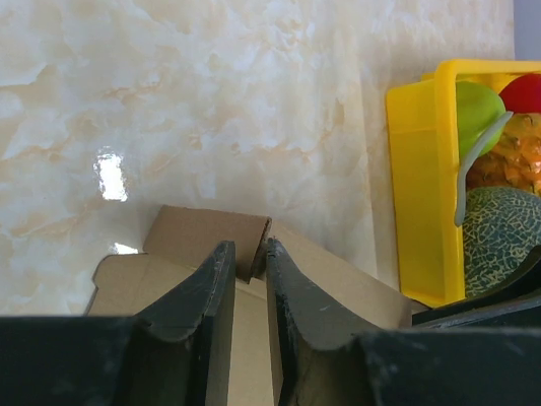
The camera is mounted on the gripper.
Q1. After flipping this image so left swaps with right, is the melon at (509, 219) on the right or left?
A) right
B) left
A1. B)

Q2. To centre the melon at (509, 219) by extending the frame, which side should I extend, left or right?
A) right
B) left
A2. A)

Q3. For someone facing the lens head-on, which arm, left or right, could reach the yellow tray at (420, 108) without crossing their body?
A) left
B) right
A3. A)

